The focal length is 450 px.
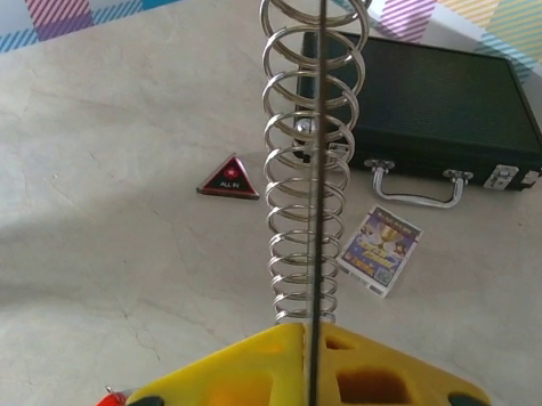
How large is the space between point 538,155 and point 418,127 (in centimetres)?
14.1

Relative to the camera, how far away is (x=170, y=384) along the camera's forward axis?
0.070m

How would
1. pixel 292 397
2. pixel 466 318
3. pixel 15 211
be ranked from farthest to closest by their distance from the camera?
pixel 15 211
pixel 466 318
pixel 292 397

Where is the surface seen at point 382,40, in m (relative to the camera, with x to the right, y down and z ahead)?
(0.154, -0.223, 0.596)

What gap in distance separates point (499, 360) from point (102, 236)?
40.2 cm

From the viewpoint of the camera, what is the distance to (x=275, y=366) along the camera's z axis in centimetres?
7.4

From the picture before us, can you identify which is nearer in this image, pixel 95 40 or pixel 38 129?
pixel 38 129

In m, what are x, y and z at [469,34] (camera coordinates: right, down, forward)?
(0.296, -0.251, 0.637)

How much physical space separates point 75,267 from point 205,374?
0.406 m

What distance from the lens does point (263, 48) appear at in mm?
671

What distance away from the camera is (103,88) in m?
0.587

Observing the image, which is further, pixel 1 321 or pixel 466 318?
pixel 466 318

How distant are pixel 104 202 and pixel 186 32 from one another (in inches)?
12.84

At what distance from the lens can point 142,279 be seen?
1.431 ft

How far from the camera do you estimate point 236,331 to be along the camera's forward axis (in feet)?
1.358

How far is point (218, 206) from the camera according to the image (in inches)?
19.40

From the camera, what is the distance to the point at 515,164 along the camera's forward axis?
491 mm

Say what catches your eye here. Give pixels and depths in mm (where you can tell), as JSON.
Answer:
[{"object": "card", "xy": [381, 243], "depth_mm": 461}, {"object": "coiled silver-wire keyring", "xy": [307, 167]}]
